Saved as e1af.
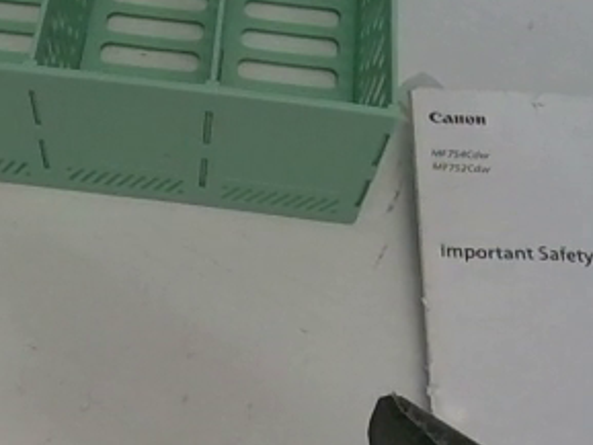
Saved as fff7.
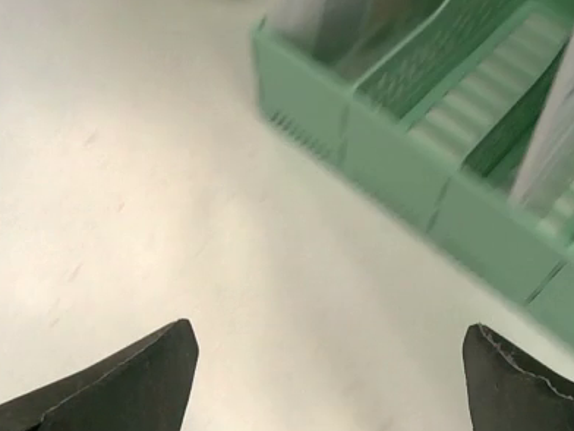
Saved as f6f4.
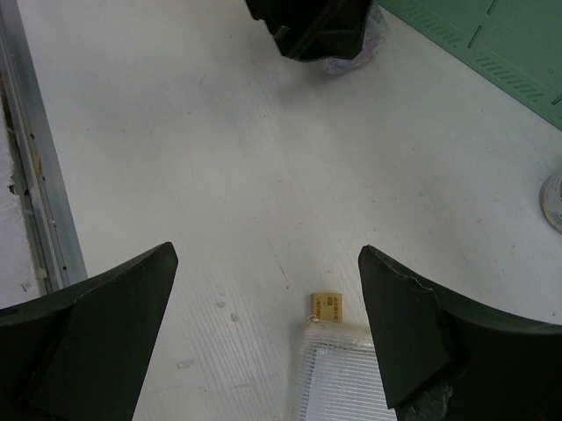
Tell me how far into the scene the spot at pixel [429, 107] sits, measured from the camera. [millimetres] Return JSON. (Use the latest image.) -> {"answer_mm": 295}
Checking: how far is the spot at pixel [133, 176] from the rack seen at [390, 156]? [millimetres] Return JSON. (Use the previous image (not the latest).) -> {"answer_mm": 186}
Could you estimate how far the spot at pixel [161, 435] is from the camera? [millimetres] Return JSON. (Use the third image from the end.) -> {"answer_mm": 358}
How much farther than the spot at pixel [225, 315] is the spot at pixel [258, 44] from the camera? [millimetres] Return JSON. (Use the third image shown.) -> {"answer_mm": 60}
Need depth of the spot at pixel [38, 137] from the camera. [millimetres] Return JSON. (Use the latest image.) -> {"answer_mm": 351}
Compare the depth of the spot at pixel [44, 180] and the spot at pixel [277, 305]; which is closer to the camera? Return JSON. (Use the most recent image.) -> {"answer": "spot at pixel [277, 305]"}
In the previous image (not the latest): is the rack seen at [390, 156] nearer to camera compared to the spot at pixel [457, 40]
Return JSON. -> {"answer": true}
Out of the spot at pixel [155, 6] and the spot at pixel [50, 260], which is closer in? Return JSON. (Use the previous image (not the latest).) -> {"answer": "spot at pixel [50, 260]"}
